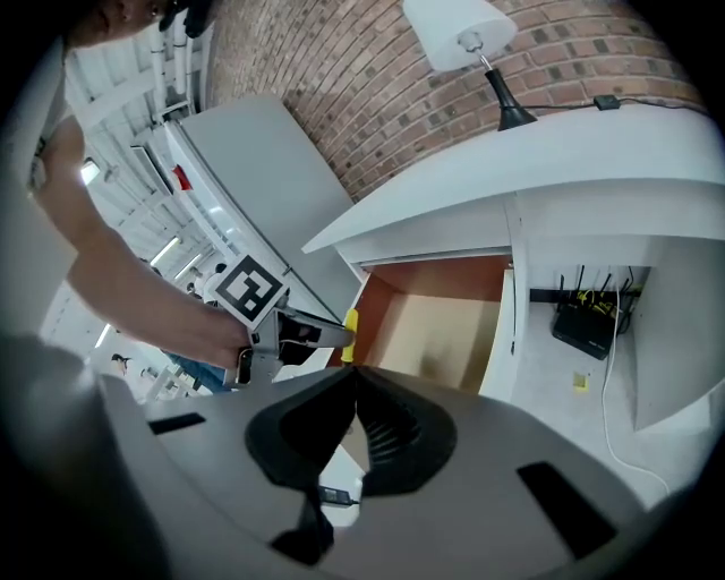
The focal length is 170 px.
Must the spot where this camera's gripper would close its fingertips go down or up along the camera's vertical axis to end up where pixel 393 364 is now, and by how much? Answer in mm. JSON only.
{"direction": "down", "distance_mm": 109}

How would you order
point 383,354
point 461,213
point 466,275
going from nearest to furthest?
1. point 461,213
2. point 466,275
3. point 383,354

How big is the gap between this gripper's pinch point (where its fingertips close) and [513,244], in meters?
0.20

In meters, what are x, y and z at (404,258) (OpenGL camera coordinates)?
(0.078, 0.048, -0.284)

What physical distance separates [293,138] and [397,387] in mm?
1013

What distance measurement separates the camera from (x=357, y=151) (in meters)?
0.69

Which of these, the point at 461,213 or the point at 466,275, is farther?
the point at 466,275

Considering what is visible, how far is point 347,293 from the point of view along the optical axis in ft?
2.83

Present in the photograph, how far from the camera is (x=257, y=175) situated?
0.57m

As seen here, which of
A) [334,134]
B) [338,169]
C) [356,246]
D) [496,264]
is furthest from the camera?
[338,169]

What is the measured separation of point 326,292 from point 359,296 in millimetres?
428

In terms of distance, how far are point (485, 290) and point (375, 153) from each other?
74.2 centimetres

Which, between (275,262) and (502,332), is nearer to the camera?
(502,332)

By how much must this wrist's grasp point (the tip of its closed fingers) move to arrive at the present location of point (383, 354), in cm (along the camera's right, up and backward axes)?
(6.2, -10.0, -26.8)

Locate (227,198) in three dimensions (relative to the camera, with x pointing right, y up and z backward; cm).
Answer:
(-49.4, 33.1, -51.0)

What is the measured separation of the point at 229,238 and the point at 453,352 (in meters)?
1.19

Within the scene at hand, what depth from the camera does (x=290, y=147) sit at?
64.4 cm

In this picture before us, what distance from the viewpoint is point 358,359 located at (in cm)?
39.3

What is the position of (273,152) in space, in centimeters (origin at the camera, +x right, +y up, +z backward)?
(-37.7, 59.5, -59.8)

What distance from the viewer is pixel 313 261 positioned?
2.440 ft

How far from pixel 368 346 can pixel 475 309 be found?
0.824 feet

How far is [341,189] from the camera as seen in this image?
829mm

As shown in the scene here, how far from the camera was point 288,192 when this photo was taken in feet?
2.16

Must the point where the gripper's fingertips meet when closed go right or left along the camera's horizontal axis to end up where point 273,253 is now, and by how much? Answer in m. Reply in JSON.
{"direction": "left", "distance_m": 0.334}

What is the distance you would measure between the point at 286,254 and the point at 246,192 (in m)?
0.30

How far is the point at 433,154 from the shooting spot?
0.53 m

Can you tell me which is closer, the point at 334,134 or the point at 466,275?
the point at 466,275
